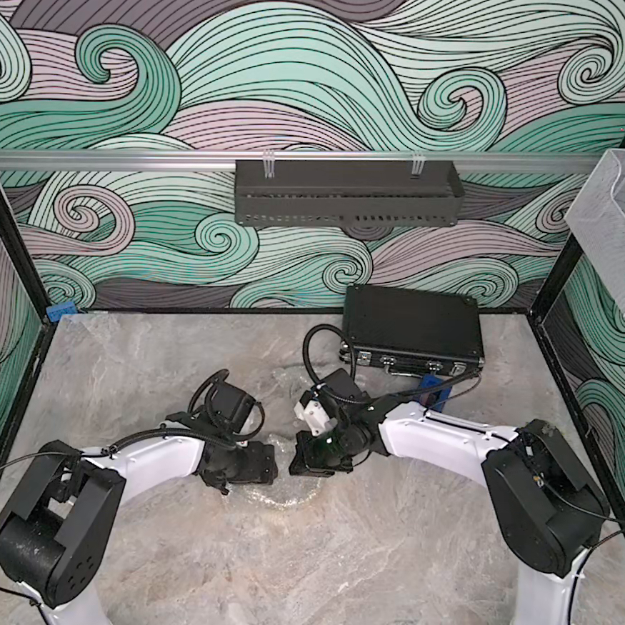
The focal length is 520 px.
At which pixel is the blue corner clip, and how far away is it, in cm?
(55, 312), 124.5 cm
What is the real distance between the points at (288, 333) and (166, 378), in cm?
29.5
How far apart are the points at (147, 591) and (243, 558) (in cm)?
16.0
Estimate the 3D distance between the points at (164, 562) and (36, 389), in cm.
48.2
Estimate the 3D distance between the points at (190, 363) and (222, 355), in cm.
7.3
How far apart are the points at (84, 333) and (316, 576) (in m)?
0.738
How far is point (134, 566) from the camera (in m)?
0.859
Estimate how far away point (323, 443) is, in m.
0.824
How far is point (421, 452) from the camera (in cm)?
63.9
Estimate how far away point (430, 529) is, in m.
0.902
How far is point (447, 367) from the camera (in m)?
1.079
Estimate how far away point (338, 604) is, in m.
0.821
